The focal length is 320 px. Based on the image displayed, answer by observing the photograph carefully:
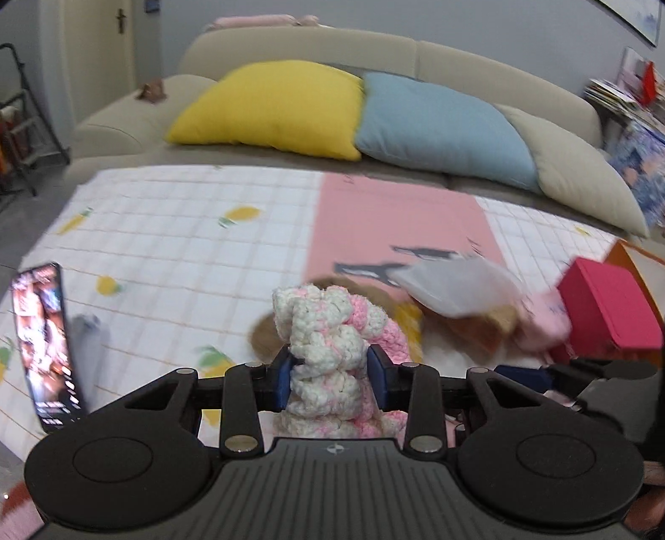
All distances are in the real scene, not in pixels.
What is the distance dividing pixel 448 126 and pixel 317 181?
0.999ft

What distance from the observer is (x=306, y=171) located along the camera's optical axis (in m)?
0.58

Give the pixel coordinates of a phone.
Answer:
(47, 345)

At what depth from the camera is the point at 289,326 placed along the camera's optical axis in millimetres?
143

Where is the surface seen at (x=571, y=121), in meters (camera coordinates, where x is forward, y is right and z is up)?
(1.000, 1.085, 0.685)

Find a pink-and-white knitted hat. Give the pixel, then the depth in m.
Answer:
(333,350), 0.127 m

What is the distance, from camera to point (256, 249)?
0.40 m

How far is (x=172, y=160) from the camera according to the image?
1.970 feet

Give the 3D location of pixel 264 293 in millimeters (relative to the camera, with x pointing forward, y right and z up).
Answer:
(349, -77, -26)

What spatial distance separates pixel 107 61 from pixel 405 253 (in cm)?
278.1

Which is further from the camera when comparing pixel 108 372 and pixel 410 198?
pixel 410 198

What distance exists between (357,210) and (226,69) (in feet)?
3.38

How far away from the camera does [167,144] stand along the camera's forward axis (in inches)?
25.99

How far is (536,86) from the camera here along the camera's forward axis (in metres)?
0.97

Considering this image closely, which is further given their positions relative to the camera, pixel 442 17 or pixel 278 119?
pixel 442 17

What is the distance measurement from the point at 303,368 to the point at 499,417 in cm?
8.0

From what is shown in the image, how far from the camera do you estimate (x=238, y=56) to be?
1.02m

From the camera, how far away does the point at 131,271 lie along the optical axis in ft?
1.15

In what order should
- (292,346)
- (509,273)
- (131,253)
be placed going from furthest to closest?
(131,253), (509,273), (292,346)
